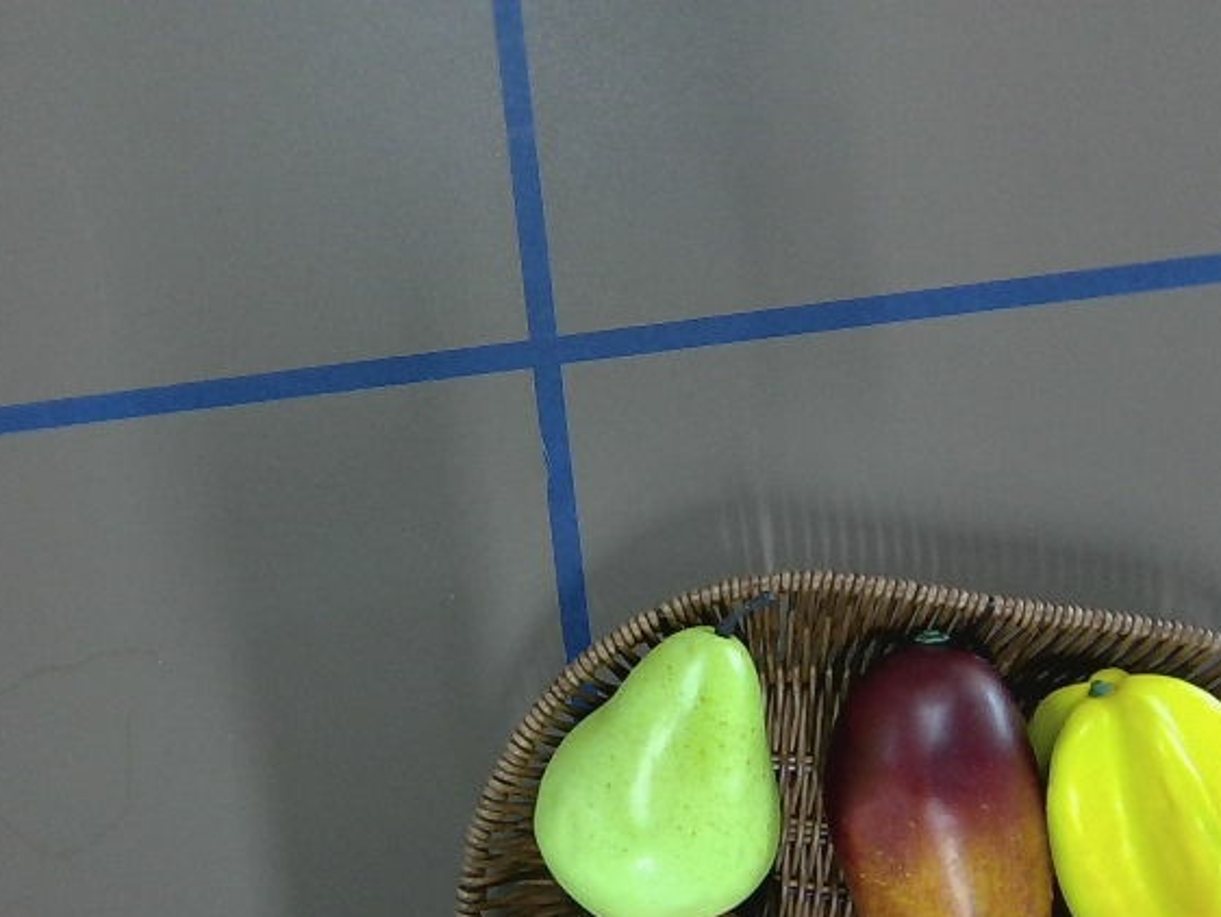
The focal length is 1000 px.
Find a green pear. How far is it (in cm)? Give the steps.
Pixel: (665, 785)
Edges: (547, 765), (773, 760)
Span in pixels = sqrt((773 - 547)^2 + (765 - 760)^2) = 226 px
True span ≈ 6.8 cm
Depth = focal length * true span / span in pixels = 1000 * 6.8 / 226 = 30.1 cm
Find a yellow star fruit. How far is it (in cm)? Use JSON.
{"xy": [1165, 824], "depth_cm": 28.3}
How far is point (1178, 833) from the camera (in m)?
0.28
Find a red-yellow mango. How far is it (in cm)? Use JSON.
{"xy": [943, 837], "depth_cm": 29.2}
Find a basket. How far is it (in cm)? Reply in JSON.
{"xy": [811, 607], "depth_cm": 32.4}
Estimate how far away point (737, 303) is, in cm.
35.7
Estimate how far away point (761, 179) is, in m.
0.36
